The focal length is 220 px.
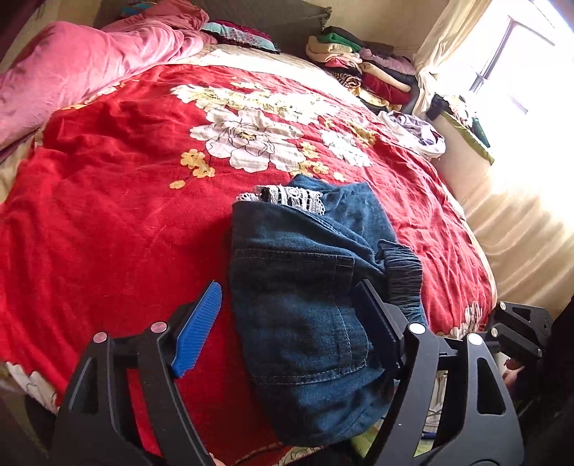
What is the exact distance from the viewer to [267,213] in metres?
0.159

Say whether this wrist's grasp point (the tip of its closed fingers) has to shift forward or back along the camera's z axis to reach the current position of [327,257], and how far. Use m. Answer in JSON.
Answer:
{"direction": "forward", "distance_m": 0.021}

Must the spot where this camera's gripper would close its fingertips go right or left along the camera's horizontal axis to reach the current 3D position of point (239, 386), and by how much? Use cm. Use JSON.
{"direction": "left", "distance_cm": 3.2}

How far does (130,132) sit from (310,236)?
26.2cm

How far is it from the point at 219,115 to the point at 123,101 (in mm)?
158

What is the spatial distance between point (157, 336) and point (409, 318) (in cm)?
16.0

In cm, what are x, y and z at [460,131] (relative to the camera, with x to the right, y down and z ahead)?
(141.3, -79.6, 124.9)

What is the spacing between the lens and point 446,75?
1.271m

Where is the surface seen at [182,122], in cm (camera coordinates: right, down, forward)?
(-14.2, -14.6, 25.4)

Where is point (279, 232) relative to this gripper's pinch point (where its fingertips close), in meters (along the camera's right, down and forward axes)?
(-0.005, -0.032, 0.028)

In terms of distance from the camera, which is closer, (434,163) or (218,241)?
(218,241)

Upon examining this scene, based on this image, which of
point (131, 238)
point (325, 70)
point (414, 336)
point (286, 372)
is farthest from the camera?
point (325, 70)

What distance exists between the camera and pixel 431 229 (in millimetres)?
327

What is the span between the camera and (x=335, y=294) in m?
0.150

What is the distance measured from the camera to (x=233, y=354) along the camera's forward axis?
13.3 centimetres

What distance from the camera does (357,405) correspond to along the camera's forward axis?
4.27 inches

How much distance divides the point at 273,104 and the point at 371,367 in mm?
444

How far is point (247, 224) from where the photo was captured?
16.0 cm

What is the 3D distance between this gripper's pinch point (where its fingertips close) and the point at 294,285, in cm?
1.9

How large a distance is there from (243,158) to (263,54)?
1291 millimetres

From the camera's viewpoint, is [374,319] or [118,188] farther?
[118,188]

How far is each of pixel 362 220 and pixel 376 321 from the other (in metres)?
0.155

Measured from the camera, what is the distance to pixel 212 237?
0.178 m

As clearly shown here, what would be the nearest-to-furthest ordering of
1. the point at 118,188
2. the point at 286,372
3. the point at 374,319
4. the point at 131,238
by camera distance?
1. the point at 374,319
2. the point at 286,372
3. the point at 131,238
4. the point at 118,188

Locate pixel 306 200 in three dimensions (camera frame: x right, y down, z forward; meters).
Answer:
(0.018, -0.025, 0.193)

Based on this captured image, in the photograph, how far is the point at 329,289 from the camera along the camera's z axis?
15.0 cm
